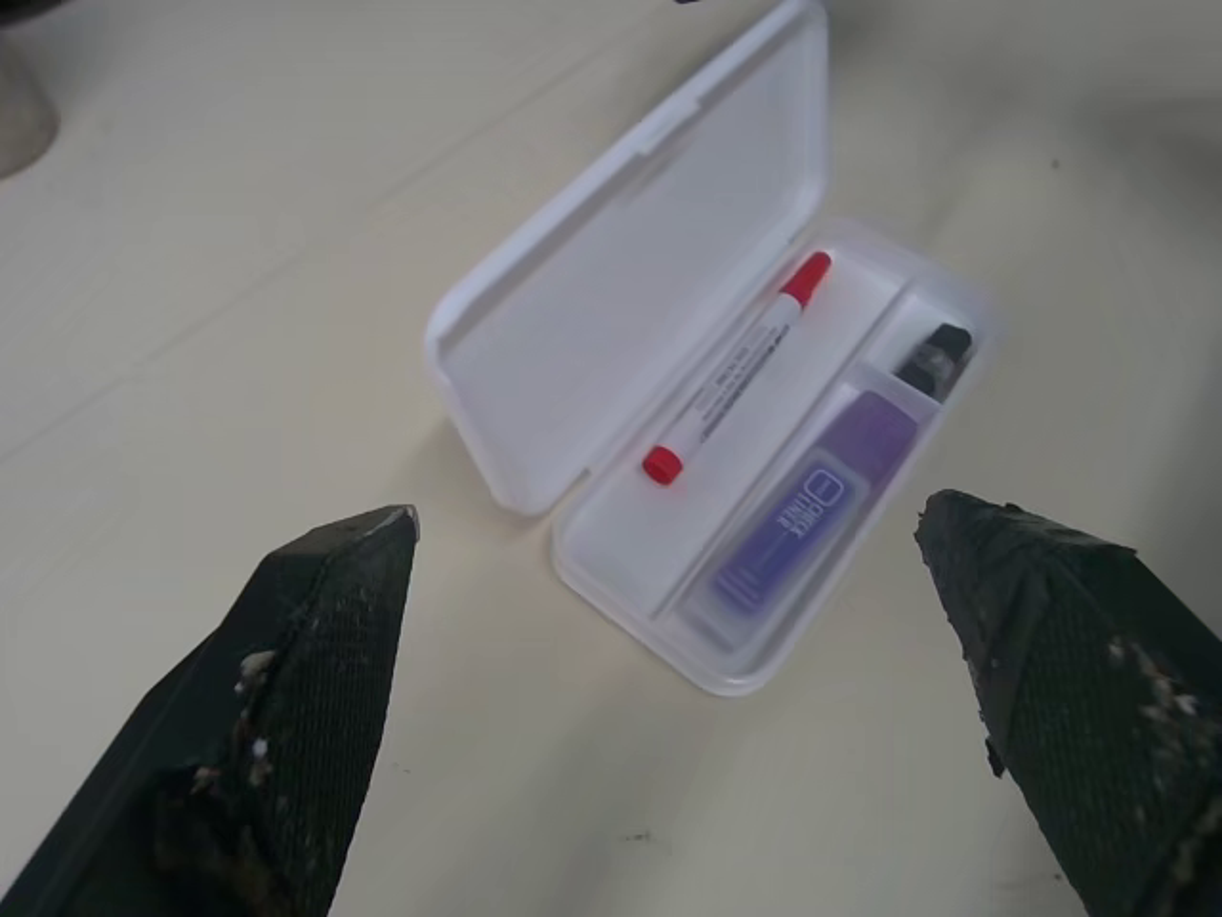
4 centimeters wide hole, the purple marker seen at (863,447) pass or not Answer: Yes.
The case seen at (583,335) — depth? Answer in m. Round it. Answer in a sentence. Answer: In camera coordinates, the case seen at (583,335) has a depth of 0.23 meters.
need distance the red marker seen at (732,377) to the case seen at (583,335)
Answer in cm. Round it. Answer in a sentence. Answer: The distance from the red marker seen at (732,377) to the case seen at (583,335) is 7 centimeters.
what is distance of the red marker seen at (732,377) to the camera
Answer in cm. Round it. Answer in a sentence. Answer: Seen from the camera, the red marker seen at (732,377) lies at a depth of 28 centimeters.
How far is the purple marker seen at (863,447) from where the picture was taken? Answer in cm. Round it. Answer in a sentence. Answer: The purple marker seen at (863,447) is at a depth of 26 centimeters.
